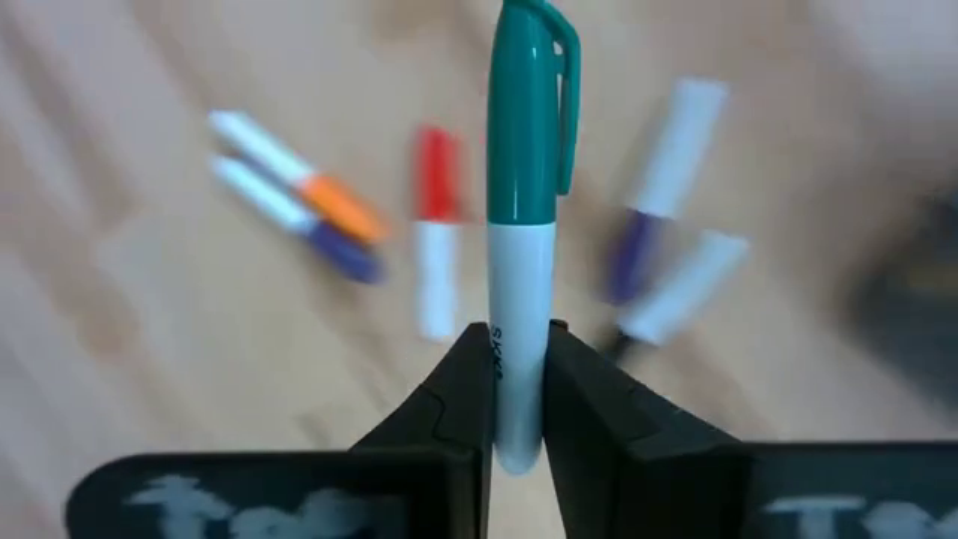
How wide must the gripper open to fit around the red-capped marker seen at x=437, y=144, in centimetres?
1.7
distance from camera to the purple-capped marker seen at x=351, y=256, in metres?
0.207
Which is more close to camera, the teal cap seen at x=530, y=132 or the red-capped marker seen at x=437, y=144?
teal cap
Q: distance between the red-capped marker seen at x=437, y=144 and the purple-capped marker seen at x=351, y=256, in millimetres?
59
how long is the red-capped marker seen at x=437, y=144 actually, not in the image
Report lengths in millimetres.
91
